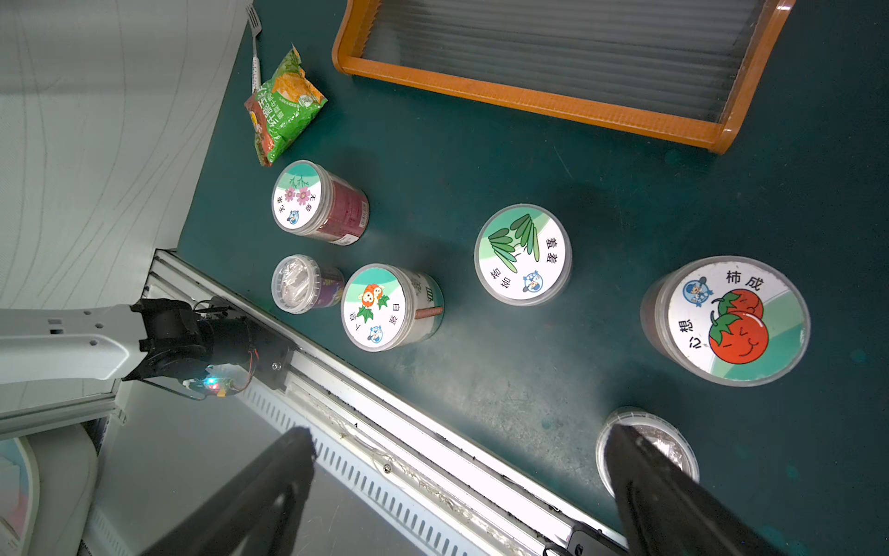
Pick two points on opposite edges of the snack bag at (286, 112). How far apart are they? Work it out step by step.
True size ~ 9.7 cm
Opposite edges: (259, 89), (304, 128)
Size in pixels = sqrt((304 - 259)**2 + (128 - 89)**2) = 60 px
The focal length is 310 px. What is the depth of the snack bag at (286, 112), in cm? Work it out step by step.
Distance = focal length * true size / size in pixels = 310 * 9.7 / 60 = 50.1 cm
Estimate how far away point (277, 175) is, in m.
0.520
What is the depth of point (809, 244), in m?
0.269
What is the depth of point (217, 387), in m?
0.457
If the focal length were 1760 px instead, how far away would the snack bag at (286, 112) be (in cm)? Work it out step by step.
Distance = focal length * true size / size in pixels = 1760 * 9.7 / 60 = 284.5 cm
